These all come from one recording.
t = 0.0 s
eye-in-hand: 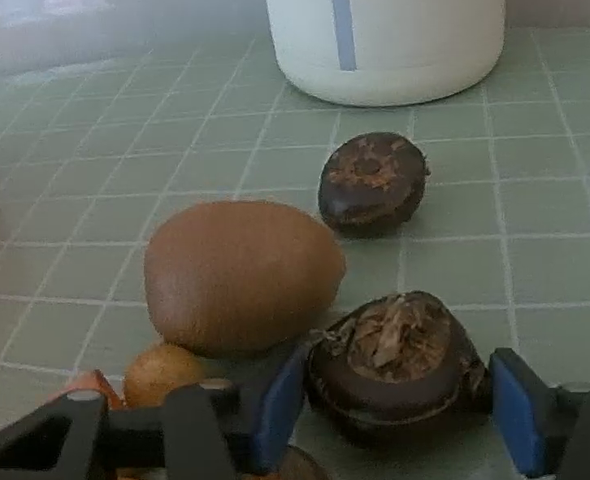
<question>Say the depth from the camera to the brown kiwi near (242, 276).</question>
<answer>16.9 centimeters.</answer>
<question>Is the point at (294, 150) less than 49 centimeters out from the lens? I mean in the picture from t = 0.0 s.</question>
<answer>Yes.</answer>
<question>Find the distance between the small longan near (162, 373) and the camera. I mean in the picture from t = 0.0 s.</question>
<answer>16.0 centimeters.</answer>
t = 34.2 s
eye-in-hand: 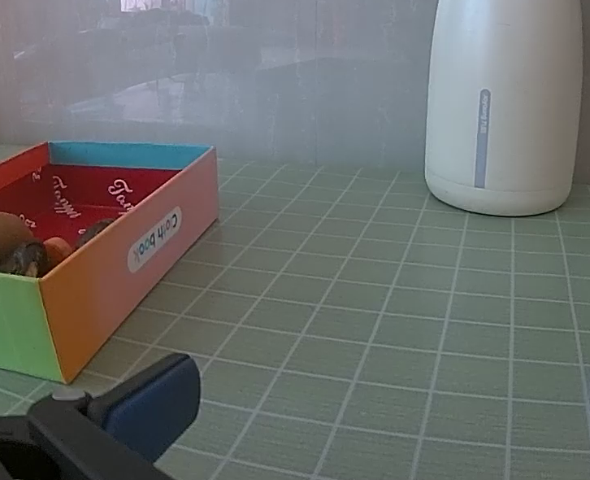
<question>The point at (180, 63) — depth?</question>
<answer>65.6 centimeters.</answer>
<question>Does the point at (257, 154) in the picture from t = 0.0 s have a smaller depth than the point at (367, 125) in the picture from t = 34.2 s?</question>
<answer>Yes.</answer>
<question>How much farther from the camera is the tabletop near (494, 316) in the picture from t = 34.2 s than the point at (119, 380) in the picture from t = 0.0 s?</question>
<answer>13.5 centimeters.</answer>
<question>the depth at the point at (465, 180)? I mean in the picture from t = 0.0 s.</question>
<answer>24.1 centimeters.</answer>
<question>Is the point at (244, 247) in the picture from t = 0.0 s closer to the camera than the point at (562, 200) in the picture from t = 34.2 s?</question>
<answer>Yes.</answer>
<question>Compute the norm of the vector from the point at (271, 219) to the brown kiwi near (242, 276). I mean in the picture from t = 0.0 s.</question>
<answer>2.0 centimeters.</answer>
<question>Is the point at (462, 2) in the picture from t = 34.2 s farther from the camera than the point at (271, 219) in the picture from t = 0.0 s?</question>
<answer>Yes.</answer>
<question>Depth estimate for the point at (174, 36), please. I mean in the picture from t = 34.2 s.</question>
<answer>64.6 centimeters.</answer>
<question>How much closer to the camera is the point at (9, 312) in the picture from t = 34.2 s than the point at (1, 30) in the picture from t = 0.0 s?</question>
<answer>19.0 centimeters.</answer>
